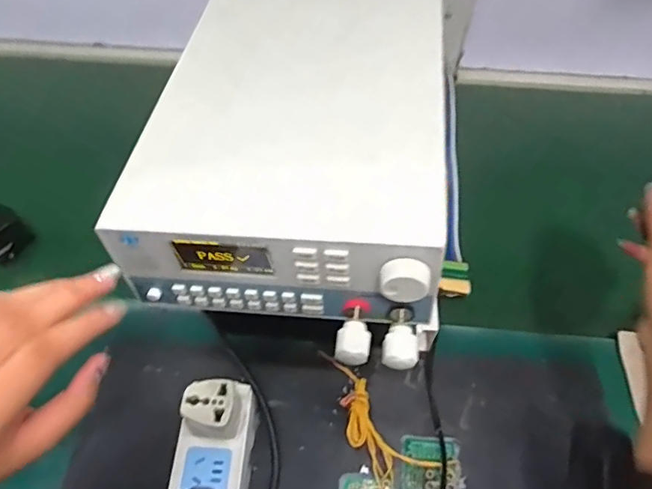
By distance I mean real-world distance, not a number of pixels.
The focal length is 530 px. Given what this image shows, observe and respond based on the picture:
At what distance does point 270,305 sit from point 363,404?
0.134m

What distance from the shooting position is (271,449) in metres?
0.427

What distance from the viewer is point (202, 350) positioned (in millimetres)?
470

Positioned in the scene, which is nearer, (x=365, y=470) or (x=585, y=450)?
(x=585, y=450)

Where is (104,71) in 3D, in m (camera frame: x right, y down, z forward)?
(-0.432, -0.335, 1.038)

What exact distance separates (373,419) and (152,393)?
0.632 feet

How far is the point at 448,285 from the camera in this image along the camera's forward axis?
1.731ft

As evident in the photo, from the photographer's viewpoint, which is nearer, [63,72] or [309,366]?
[309,366]

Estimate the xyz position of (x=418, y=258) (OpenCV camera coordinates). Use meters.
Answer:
(0.054, 0.009, 0.311)

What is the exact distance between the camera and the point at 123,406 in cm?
45.2

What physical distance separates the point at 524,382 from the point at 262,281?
0.262 m

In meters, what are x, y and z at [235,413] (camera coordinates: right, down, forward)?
(-0.071, 0.133, 0.409)

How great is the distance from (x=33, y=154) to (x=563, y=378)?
0.991m

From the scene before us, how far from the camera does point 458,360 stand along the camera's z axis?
482 millimetres

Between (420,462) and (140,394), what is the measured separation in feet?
0.801

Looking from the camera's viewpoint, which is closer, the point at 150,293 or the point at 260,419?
the point at 150,293

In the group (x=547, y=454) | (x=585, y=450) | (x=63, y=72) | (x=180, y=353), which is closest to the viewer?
(x=585, y=450)

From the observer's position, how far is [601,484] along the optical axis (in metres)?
0.336

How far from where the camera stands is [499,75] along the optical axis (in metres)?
0.761

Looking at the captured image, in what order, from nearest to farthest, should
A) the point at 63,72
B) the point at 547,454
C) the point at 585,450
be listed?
the point at 585,450 → the point at 547,454 → the point at 63,72

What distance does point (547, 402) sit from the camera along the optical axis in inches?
17.69

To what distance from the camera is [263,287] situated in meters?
0.357

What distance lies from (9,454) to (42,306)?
7.5cm
